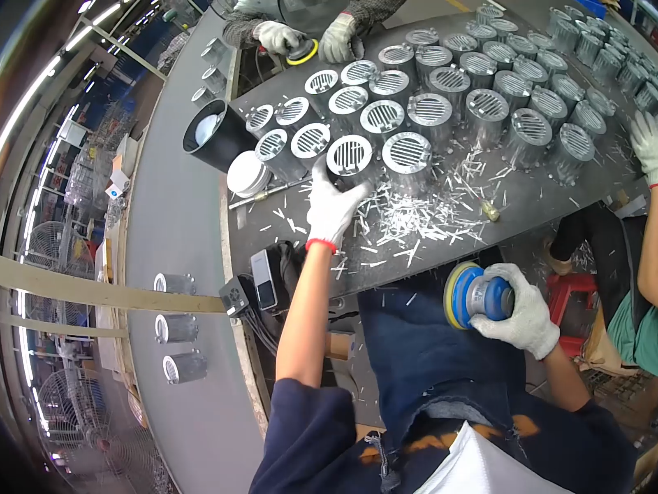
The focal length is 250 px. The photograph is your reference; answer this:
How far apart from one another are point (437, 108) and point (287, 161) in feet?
1.130

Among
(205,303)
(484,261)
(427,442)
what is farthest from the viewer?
(484,261)

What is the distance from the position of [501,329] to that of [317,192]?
0.373 meters

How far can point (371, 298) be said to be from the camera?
25.92 inches

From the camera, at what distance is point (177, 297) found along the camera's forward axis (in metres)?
0.455

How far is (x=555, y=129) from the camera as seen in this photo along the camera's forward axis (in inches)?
12.46

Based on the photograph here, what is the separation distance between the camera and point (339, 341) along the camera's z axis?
1.189m

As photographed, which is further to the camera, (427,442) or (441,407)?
(441,407)

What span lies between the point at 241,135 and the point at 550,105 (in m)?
0.765

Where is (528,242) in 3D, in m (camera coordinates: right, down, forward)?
(1.011, -0.017, 0.996)

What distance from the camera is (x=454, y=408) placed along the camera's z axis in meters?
0.255

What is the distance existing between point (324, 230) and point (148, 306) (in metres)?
0.369

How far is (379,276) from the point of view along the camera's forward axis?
19.45 inches

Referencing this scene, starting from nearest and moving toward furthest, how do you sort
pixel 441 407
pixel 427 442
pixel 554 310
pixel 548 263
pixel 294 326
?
1. pixel 427 442
2. pixel 441 407
3. pixel 294 326
4. pixel 554 310
5. pixel 548 263

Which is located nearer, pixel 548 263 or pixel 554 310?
pixel 554 310

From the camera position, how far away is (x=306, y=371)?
13.41 inches

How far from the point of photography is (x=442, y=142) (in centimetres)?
45.0

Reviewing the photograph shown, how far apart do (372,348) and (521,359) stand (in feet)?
1.195

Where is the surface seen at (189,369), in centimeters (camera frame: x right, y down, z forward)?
(-41.8, 36.1, 60.3)

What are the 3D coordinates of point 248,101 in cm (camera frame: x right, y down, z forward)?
(-31.3, -53.9, 80.2)

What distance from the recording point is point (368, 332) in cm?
62.7

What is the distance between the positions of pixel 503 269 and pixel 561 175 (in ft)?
0.999

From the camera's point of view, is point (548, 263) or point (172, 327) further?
point (548, 263)
